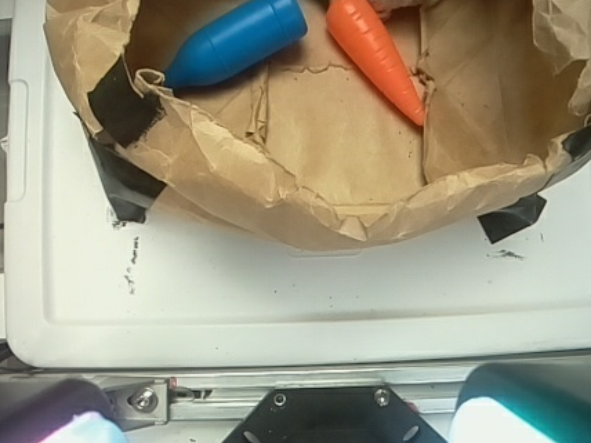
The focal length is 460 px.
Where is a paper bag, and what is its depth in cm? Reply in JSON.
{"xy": [500, 82], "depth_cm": 28.8}
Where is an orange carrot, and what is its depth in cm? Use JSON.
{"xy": [355, 26], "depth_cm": 27.2}
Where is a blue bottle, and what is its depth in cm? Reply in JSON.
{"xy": [267, 25], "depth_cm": 26.4}
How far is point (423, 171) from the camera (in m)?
0.289
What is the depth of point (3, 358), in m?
0.304
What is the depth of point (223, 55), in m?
0.270
